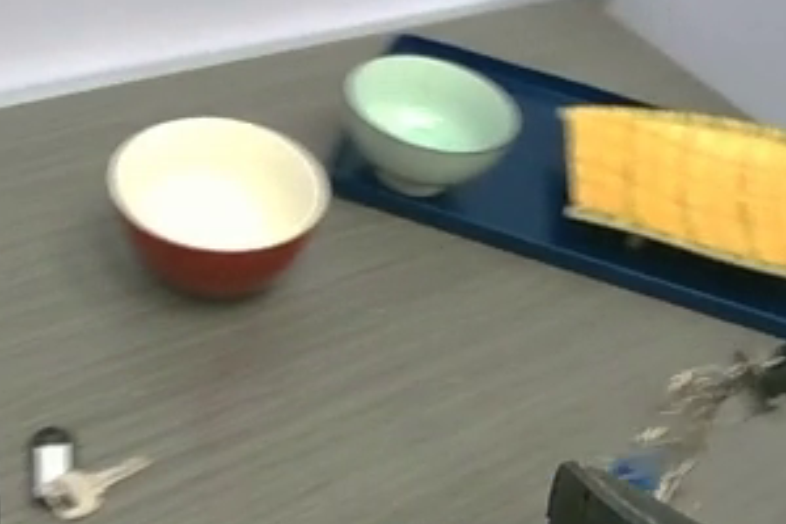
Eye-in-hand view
In reality, the green bowl is 11.0 centimeters wide.
Along the camera's viewing axis, the green bowl is 68.7 centimeters out.
